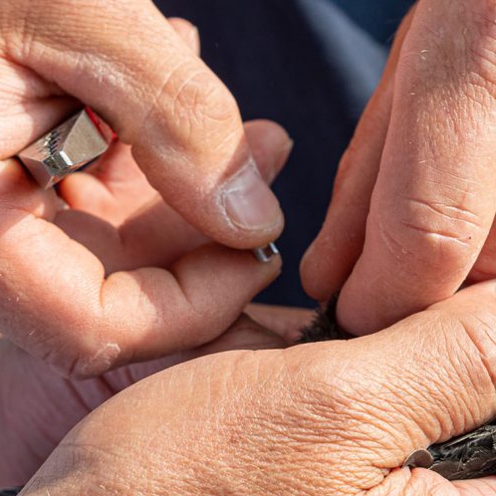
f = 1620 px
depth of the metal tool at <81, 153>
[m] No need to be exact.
0.33
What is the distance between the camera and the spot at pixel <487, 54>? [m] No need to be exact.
0.31
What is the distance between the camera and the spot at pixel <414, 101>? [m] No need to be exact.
0.32
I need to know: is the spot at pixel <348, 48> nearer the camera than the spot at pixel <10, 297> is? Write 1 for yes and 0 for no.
0
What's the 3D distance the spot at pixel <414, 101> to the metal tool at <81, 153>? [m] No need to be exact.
0.07
